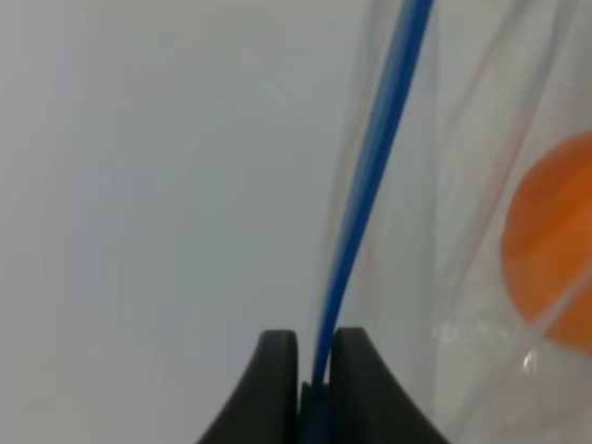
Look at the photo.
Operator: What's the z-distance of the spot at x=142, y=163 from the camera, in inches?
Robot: 14.9 in
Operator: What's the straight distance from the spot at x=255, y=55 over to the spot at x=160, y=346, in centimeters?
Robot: 17.6 cm
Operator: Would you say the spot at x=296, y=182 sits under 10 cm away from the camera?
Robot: no
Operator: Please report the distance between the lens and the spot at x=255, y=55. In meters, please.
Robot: 0.373 m
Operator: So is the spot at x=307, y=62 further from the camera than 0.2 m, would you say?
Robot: yes
